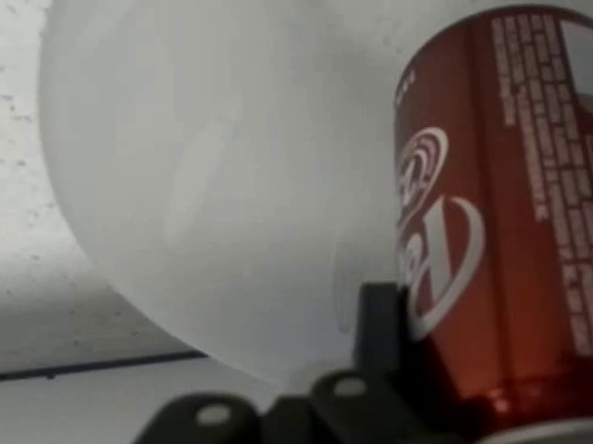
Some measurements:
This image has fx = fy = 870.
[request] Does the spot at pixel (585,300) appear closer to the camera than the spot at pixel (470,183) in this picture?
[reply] yes
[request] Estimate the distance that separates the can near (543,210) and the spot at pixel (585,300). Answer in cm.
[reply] 1.9 cm
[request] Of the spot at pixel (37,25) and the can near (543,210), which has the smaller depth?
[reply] the can near (543,210)
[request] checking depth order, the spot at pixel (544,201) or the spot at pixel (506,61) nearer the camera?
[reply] the spot at pixel (544,201)
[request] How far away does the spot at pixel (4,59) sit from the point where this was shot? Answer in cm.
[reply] 25.8 cm
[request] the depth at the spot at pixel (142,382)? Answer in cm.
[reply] 38.3 cm
